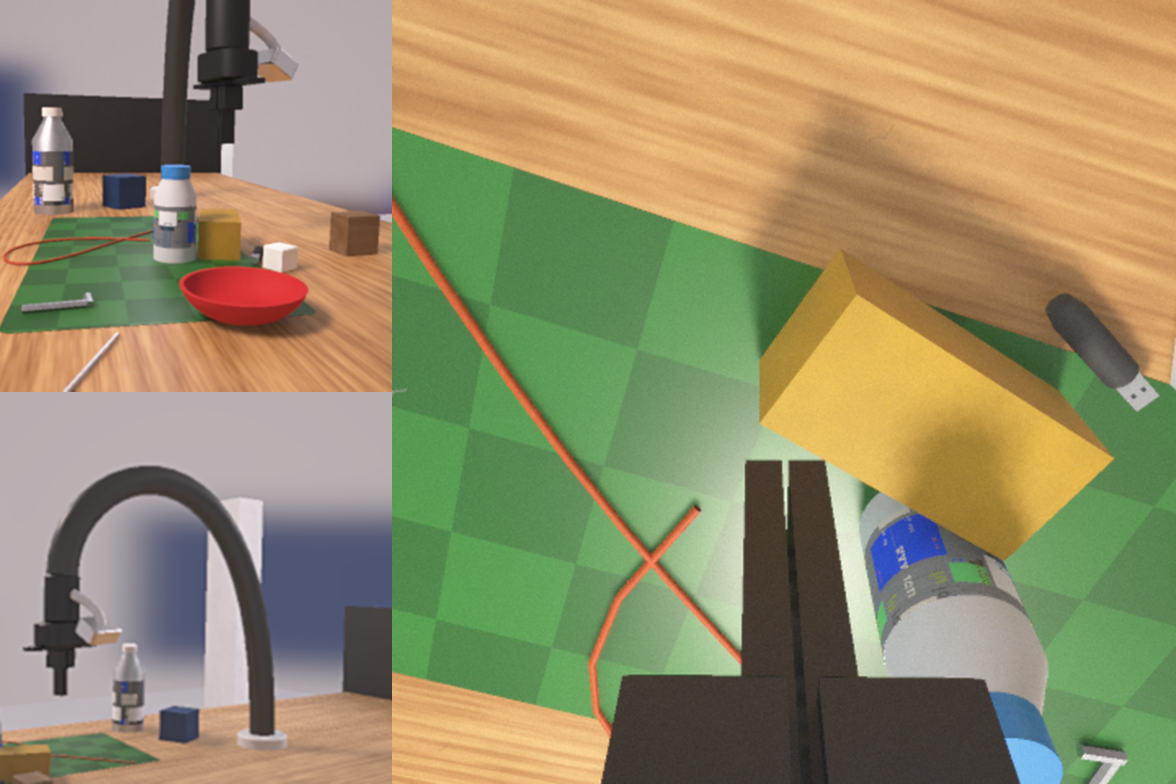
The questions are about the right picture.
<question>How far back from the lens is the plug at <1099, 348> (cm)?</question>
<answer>Somewhere near 21.8 cm.</answer>
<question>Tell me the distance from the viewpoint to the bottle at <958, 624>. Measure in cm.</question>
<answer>Somewhere near 19.2 cm.</answer>
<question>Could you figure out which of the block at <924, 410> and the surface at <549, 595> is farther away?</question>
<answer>The surface at <549, 595> is further away.</answer>
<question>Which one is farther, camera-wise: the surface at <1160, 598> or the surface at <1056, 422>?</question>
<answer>My answer is the surface at <1160, 598>.</answer>
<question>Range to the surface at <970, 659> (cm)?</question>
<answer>It's about 18.7 cm away.</answer>
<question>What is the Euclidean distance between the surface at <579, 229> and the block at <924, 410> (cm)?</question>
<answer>approx 11.3 cm</answer>
